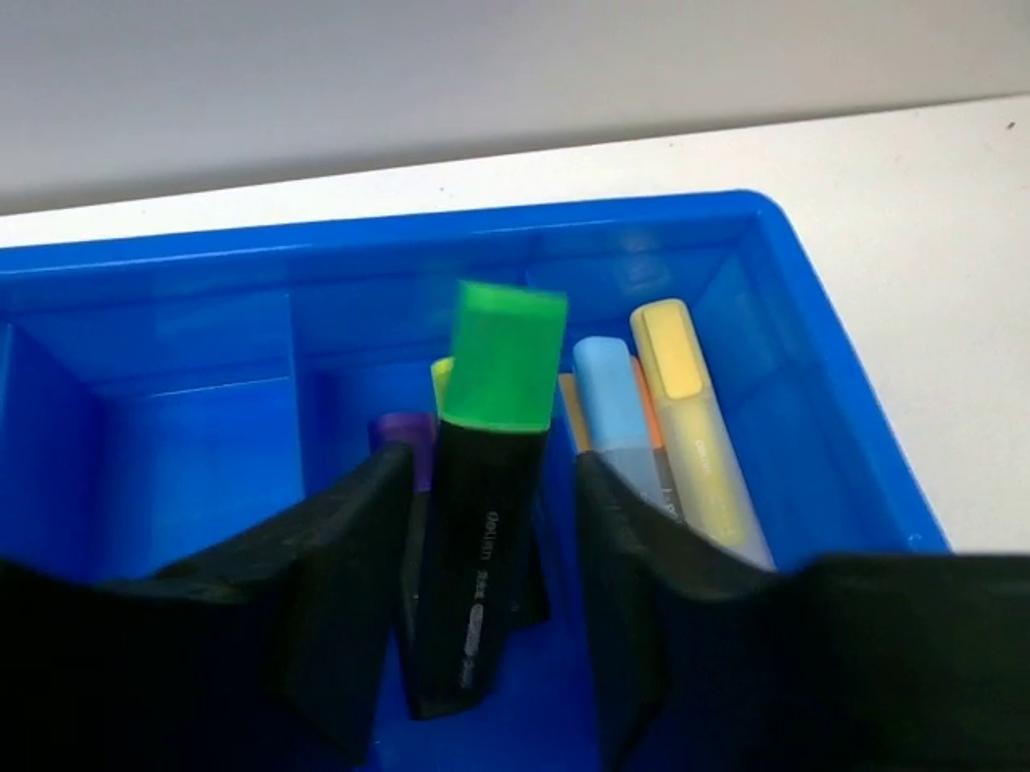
Question: Judging by the image, how wide do you think the green highlighter is? Tell me briefly.
Answer: Maybe 0.023 m.

Question: how far away is the green highlighter from the camera in this shot
Tell me briefly.
Answer: Roughly 0.135 m from the viewpoint.

